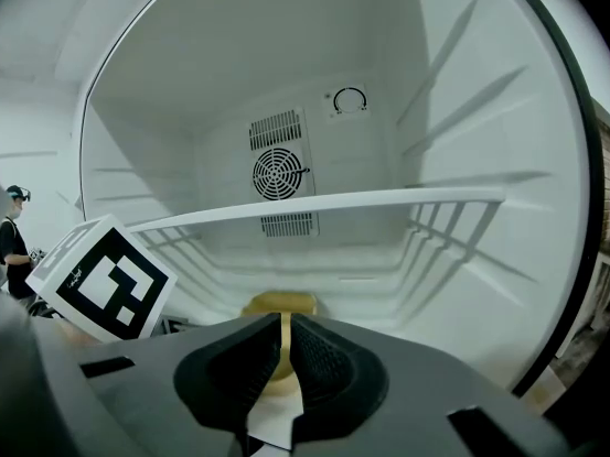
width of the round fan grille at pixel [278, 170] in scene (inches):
3.3
